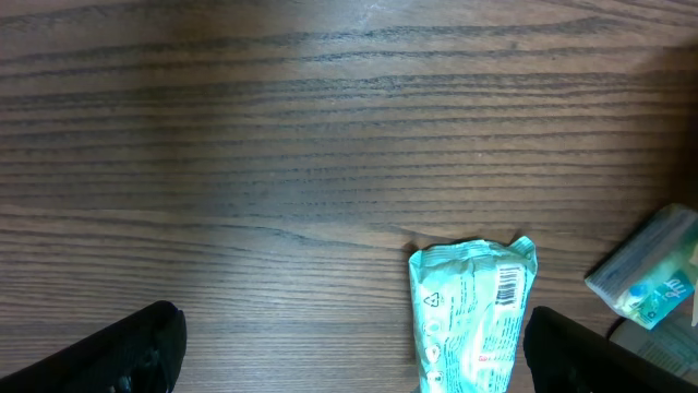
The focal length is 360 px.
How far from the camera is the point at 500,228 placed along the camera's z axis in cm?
21.4

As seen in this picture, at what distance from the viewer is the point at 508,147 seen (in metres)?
0.191

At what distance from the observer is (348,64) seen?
0.523 ft

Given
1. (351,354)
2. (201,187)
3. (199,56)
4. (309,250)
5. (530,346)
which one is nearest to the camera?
(530,346)

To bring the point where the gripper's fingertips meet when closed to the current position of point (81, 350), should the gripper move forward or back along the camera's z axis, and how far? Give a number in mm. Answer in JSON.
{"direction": "back", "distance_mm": 29}

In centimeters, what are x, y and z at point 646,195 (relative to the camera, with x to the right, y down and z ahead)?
(18.7, -0.1, 22.1)

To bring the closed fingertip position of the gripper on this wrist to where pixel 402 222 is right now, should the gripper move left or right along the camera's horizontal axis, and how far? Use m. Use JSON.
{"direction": "right", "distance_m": 0.031}

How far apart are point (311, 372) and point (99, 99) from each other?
204 millimetres

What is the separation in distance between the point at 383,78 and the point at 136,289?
0.565 ft

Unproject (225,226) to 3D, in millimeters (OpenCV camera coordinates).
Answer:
(-65, 15, 185)

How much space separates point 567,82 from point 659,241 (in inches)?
4.92

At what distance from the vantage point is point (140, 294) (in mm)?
195

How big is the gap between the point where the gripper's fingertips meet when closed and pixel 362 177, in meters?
0.100

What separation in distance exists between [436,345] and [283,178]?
5.22 inches

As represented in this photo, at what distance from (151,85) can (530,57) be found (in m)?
0.175

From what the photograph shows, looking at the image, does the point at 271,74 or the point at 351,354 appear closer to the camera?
the point at 271,74

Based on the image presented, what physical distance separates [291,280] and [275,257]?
0.019 m

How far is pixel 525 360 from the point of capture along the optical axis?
0.276m

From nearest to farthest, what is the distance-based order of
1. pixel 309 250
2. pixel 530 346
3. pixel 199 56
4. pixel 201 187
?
pixel 530 346
pixel 199 56
pixel 201 187
pixel 309 250

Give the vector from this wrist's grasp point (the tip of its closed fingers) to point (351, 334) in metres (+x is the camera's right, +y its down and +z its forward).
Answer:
(0.002, 0.057, 0.138)

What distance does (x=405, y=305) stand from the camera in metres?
0.229

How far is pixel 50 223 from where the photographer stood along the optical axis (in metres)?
0.169

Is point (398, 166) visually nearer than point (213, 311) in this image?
Yes

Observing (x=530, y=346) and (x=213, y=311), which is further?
(x=213, y=311)

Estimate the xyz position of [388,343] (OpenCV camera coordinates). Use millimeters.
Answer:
(27, 100, 242)

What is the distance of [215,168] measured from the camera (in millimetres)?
171

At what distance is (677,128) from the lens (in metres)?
0.202
